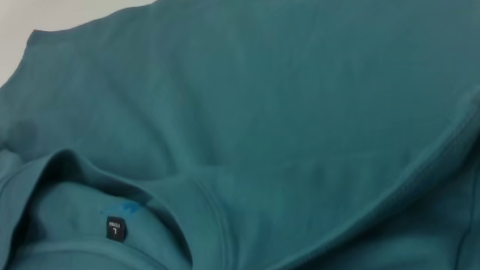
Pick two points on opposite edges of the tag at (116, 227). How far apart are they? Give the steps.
Physical size ≈ 1.7 cm
Edge pixels: (116, 217), (116, 241)
Apparent size = 241 - 217 = 24 px
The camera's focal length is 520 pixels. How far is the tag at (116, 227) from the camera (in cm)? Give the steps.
Distance from the camera = focal length · physical size / apparent size = 520 · 1.7 / 24 = 36.8 cm
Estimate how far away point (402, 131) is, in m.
0.30
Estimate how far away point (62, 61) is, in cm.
57.1
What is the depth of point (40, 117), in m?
0.50
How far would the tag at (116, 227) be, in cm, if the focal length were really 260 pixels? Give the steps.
Distance from the camera = focal length · physical size / apparent size = 260 · 1.7 / 24 = 18.4 cm
